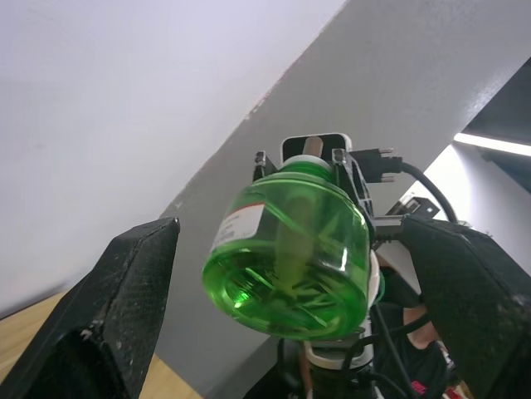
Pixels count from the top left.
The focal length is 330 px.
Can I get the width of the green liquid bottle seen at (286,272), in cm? 4.5 cm
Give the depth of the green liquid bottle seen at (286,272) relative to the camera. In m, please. 0.087 m
